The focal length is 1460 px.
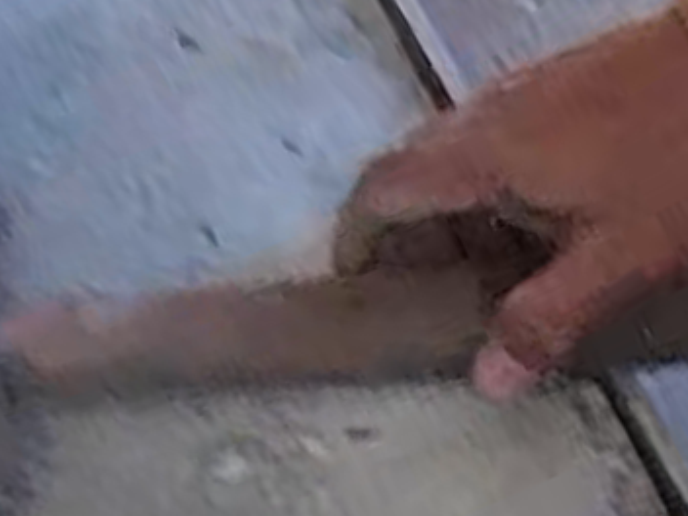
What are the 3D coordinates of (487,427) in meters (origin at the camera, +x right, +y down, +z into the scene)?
(0.045, 0.052, 0.449)

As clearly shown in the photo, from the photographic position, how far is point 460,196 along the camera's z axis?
1.343 feet

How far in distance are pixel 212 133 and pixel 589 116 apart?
15.5 centimetres

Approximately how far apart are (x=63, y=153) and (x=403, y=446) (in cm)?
15.3

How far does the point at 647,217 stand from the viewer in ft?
1.277

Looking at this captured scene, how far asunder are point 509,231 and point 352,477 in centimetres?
9.6

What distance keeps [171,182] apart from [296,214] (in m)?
0.043

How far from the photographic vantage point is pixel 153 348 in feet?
1.461

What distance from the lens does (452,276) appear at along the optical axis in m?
0.438

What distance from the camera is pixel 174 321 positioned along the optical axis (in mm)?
452

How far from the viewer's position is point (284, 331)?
17.57 inches

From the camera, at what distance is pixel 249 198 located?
0.490 meters

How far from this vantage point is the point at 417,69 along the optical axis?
52.8cm

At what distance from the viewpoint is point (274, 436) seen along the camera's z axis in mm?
449

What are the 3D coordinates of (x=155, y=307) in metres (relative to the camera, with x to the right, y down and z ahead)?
(-0.058, 0.016, 0.455)

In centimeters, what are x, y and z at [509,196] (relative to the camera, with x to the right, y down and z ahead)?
(4.6, -1.7, 40.3)
